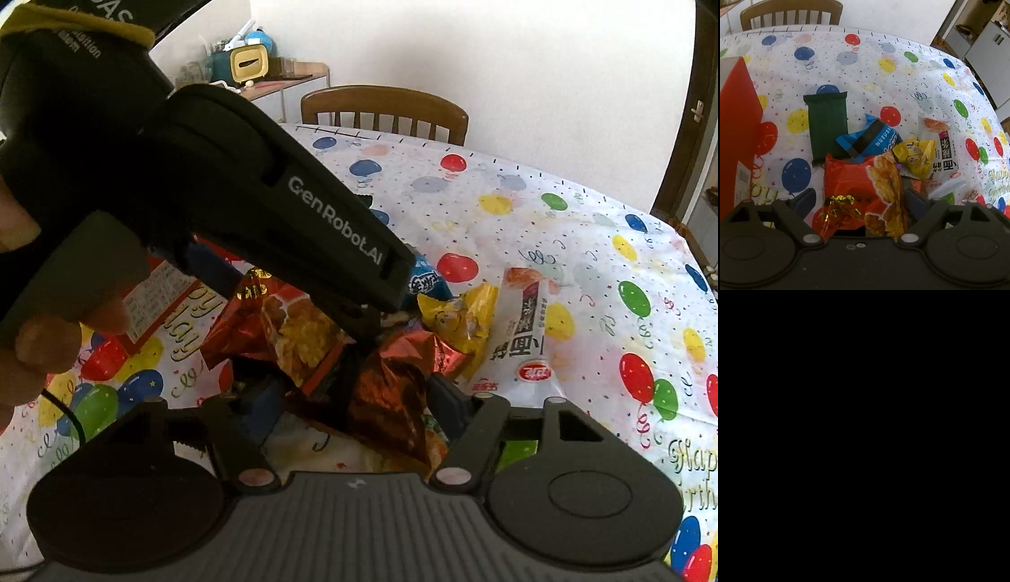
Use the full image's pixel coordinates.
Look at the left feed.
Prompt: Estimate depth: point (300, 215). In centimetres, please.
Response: 6.6cm

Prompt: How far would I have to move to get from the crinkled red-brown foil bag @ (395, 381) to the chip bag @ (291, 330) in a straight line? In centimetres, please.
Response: 5.0cm

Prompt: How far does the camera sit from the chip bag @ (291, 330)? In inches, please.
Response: 5.7in

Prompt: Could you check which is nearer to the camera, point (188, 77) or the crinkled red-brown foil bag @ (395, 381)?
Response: the crinkled red-brown foil bag @ (395, 381)

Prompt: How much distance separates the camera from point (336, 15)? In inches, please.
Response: 33.7in

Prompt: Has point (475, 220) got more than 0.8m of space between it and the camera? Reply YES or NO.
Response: NO

